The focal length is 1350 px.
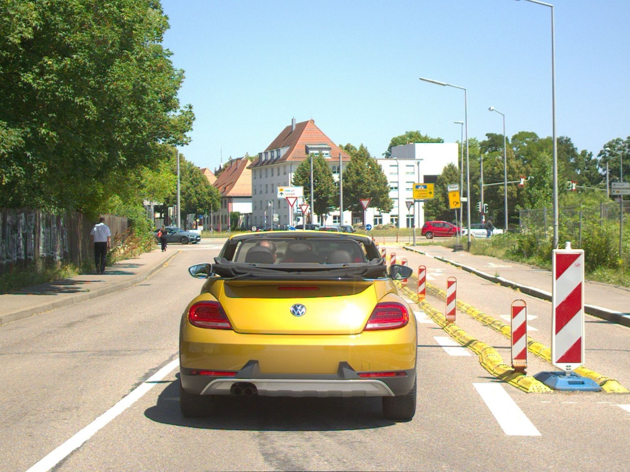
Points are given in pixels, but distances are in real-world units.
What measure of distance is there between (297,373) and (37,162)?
20.0 metres

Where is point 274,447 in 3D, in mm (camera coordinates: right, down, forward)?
(-276, 1441, 9263)

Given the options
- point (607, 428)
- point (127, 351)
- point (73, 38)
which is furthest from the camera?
point (73, 38)

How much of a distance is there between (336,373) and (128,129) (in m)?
21.8

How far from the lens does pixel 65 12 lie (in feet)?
90.8

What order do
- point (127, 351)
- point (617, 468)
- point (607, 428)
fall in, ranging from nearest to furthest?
point (617, 468), point (607, 428), point (127, 351)

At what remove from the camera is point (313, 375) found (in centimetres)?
912

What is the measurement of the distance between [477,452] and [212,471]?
6.35 feet

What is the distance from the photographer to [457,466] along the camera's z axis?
8585mm

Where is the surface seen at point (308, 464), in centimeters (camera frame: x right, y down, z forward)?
(-4, 145, 859)

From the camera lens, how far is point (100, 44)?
27.8 m

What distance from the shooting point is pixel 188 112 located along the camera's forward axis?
136 feet

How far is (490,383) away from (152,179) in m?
31.7

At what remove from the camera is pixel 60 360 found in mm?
15616

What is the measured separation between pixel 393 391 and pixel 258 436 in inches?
41.0

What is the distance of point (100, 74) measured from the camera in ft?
91.4

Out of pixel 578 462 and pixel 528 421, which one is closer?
pixel 578 462

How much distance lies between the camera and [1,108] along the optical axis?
2817cm

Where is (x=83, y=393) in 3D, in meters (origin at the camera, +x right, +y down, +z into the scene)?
(-2.07, 1.40, 12.08)

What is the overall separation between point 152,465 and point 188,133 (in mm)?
32808

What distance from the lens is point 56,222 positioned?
3852cm

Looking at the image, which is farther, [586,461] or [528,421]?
[528,421]

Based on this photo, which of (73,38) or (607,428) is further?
(73,38)
